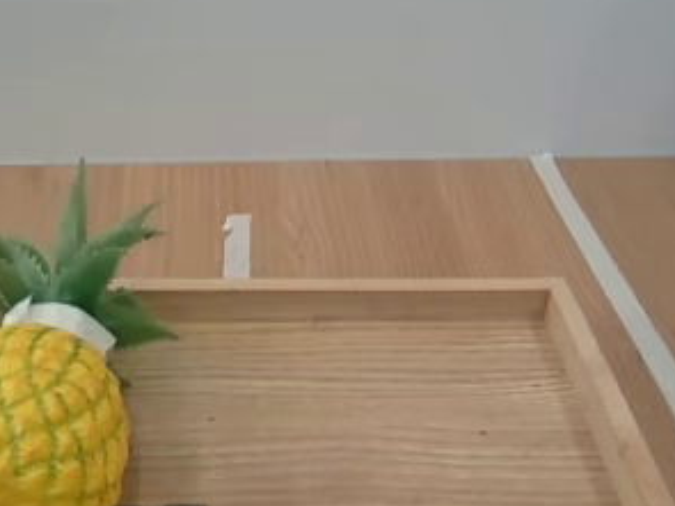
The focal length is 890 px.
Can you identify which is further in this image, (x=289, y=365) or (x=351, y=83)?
(x=351, y=83)

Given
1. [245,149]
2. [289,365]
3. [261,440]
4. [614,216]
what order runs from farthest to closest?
[245,149], [614,216], [289,365], [261,440]

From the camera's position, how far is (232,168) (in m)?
0.481

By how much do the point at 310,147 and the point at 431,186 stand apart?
7.0 centimetres

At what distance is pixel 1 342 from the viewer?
24.3 centimetres

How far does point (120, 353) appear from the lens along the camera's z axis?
0.330 m

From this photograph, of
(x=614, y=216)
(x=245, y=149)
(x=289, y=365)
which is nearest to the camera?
(x=289, y=365)

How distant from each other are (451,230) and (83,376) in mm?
232

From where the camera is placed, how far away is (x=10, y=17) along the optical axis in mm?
437

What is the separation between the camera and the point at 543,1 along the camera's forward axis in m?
0.457

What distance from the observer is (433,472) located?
287 millimetres

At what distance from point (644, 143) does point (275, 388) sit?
286 mm

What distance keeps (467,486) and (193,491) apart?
0.087m

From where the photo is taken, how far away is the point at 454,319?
13.96 inches

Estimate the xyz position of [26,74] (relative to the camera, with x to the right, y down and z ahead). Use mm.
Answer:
(-162, -93, 453)

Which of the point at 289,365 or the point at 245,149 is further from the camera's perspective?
the point at 245,149

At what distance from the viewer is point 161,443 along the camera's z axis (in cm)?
29.1

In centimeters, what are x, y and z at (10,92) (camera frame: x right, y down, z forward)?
(-17.2, -8.4, 45.8)

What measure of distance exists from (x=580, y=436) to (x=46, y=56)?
1.041ft

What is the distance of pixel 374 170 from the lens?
48.3cm

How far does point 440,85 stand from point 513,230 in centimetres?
9.3

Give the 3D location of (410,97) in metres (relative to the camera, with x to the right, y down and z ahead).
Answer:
(0.037, -0.081, 0.478)
